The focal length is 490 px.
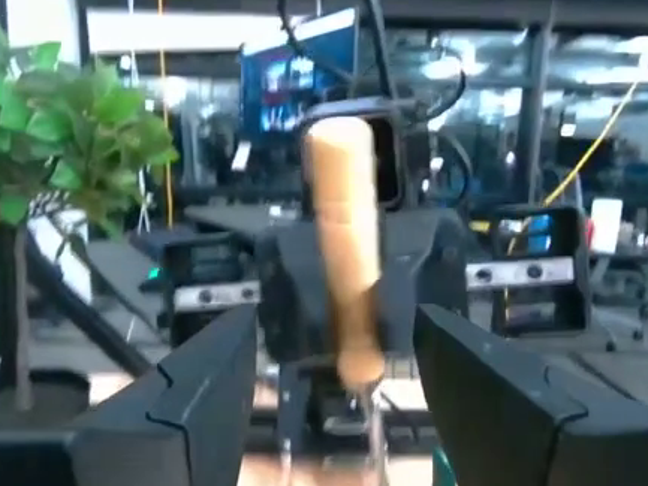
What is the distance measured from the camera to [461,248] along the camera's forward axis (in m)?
0.19

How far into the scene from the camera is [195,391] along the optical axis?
0.07 metres

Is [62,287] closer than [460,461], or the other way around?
[460,461]

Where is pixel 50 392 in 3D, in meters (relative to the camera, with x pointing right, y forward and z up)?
(-0.278, 0.475, -0.152)

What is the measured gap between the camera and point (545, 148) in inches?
136.71

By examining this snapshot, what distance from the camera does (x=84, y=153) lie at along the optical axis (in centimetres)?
36.0

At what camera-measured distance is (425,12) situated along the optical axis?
319.4 cm

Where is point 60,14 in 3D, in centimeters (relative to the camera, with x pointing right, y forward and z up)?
(-159.6, 279.9, 138.6)

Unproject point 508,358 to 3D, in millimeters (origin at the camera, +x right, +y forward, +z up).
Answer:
(29, 79, -18)

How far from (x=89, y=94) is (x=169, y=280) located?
21.2cm

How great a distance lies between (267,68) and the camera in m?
1.29

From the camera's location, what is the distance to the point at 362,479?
510mm

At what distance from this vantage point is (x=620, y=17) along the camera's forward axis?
3299 millimetres

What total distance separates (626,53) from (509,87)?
80.7 centimetres

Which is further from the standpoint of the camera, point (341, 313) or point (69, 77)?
point (69, 77)

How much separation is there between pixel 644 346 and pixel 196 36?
3.47 m

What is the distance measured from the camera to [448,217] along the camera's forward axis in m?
0.19

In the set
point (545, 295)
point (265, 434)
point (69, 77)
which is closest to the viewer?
point (545, 295)

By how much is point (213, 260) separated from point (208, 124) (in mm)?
3123

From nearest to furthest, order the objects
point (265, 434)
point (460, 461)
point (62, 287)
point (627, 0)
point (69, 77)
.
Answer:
point (460, 461) → point (69, 77) → point (62, 287) → point (265, 434) → point (627, 0)

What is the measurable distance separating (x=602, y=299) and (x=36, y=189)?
12.041 ft

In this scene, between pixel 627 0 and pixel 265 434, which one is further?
pixel 627 0

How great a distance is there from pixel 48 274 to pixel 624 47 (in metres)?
3.95
